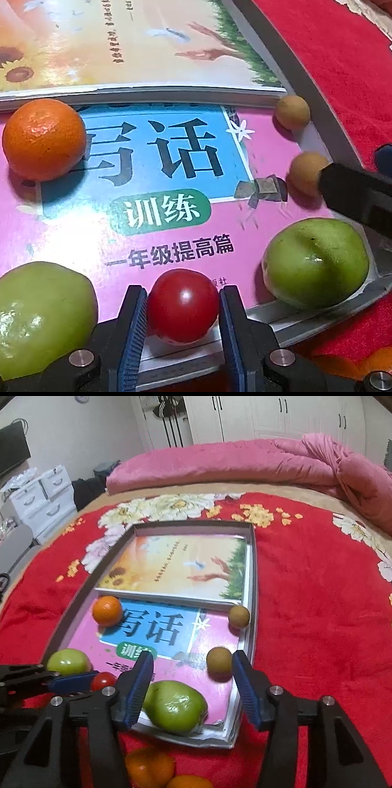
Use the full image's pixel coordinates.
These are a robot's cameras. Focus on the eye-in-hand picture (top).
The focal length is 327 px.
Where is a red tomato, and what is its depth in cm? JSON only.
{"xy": [183, 304], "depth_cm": 11.0}
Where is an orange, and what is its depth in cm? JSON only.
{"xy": [44, 138], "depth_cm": 12.5}
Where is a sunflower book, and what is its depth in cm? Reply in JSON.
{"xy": [108, 46], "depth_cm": 18.7}
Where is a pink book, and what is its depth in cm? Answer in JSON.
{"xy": [65, 232], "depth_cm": 13.8}
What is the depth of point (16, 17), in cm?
18.0
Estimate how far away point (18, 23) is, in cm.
17.6
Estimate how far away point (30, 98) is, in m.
0.149
